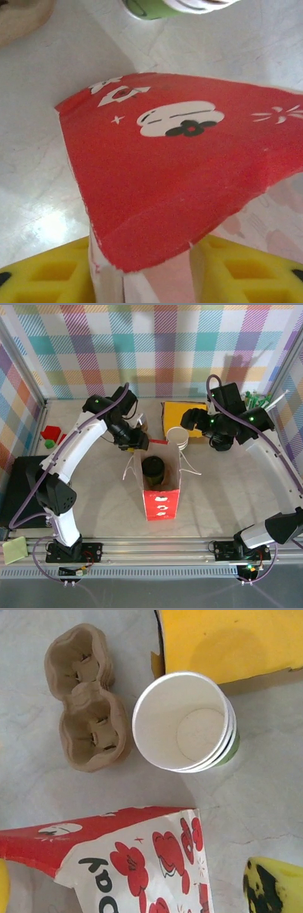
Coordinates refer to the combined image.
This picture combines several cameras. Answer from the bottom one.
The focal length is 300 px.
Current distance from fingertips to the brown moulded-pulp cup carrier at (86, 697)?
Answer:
About 35.2 cm.
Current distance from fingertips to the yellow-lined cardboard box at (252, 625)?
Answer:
About 33.9 cm.
